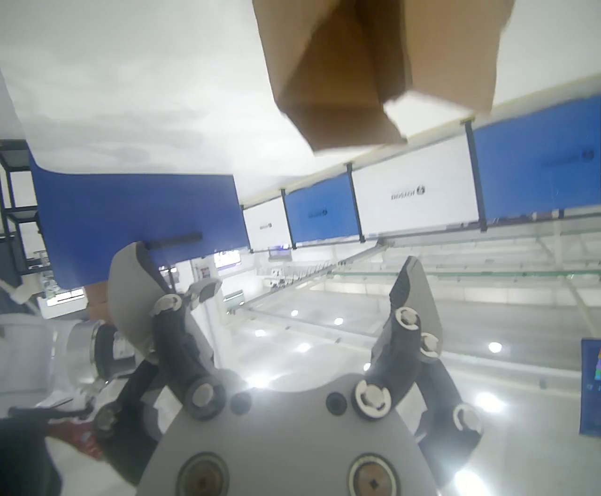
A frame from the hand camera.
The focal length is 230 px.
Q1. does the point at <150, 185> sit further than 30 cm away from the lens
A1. Yes

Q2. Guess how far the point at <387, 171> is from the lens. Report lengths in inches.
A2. Looks like 114.9 in.

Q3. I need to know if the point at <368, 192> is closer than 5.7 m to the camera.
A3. Yes

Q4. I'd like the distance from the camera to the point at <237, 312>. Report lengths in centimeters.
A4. 659.9 cm or so.

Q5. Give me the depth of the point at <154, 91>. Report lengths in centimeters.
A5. Maybe 19.8 cm.

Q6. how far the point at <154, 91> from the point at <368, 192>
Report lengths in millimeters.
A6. Around 3210 mm.

